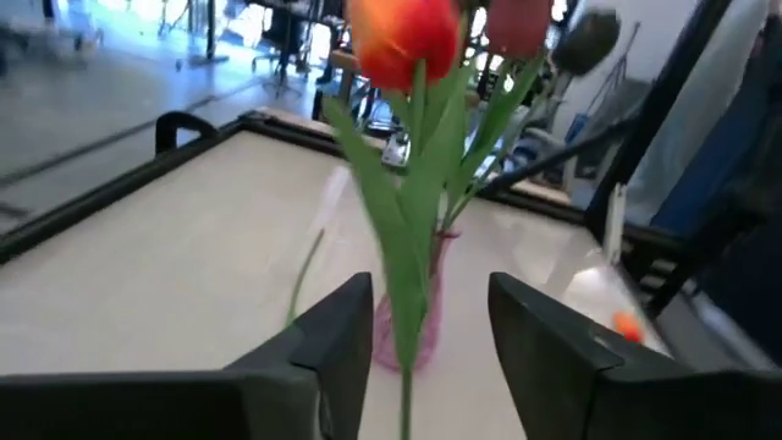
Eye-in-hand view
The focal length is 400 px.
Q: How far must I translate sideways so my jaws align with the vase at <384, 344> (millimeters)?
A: Left 22 mm.
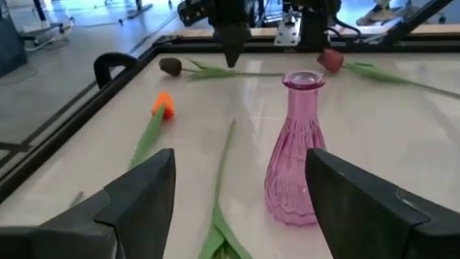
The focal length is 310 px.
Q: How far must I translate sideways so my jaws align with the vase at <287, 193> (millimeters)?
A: Right 62 mm.
